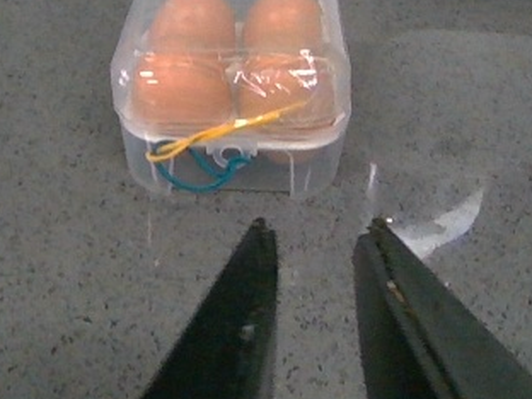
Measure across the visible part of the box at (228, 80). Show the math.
Real span ≈ 9.7 cm
Edges: (111, 80), (348, 80)
Span in pixels = 348 - 111 = 237 px
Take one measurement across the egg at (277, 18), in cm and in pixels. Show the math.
Real span ≈ 3.4 cm
Edges: (246, 18), (321, 18)
Span in pixels = 321 - 246 = 75 px
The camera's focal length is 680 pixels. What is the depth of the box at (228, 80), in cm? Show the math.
Depth = focal length * real span / span in pixels = 680 * 9.7 / 237 = 27.8 cm
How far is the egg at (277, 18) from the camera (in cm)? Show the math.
Depth = focal length * real span / span in pixels = 680 * 3.4 / 75 = 30.8 cm
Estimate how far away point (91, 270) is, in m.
0.261
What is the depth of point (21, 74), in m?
0.367
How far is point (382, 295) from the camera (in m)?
0.081
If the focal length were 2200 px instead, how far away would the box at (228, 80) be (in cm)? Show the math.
Depth = focal length * real span / span in pixels = 2200 * 9.7 / 237 = 90.0 cm
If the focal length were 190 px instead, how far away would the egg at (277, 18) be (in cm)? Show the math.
Depth = focal length * real span / span in pixels = 190 * 3.4 / 75 = 8.6 cm
